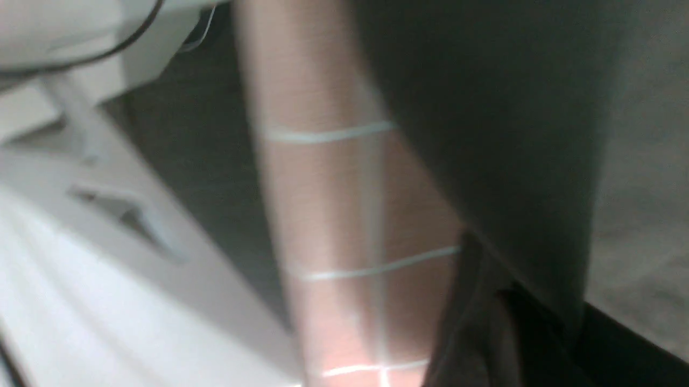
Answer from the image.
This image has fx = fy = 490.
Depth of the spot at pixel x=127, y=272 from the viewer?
20.1cm.
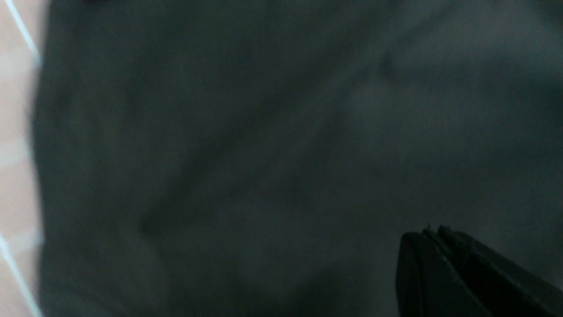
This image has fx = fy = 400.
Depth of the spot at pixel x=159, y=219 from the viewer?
18.0cm.
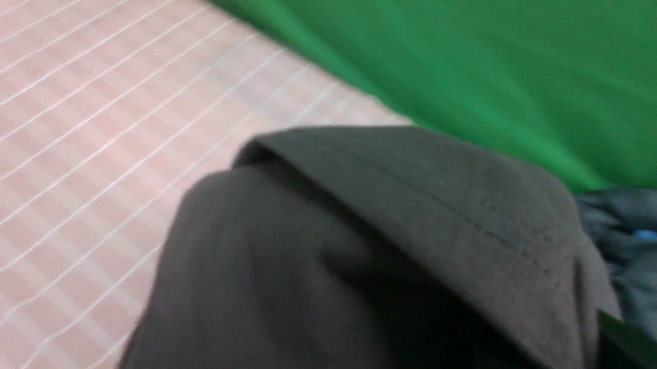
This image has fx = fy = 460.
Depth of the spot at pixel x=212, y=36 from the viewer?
65.4cm.
